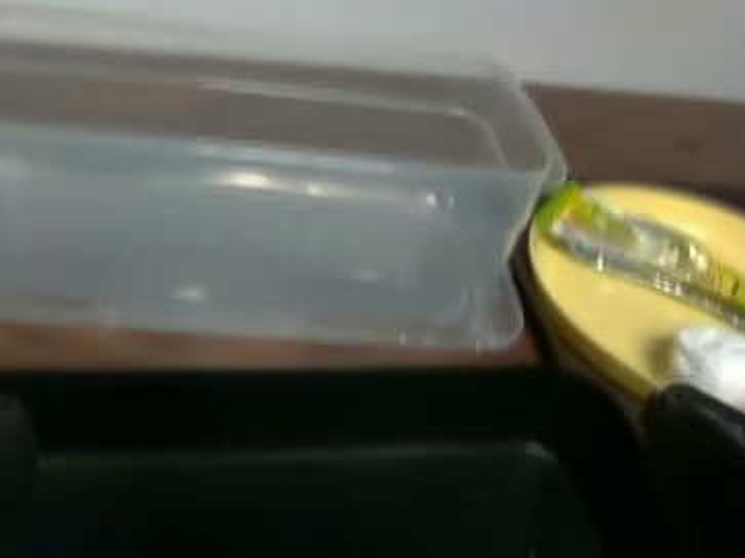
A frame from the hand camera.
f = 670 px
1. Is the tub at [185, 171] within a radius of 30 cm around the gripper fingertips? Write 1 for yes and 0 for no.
1
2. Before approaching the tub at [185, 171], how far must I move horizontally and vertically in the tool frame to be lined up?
left by 6.0 cm and down by 4.1 cm
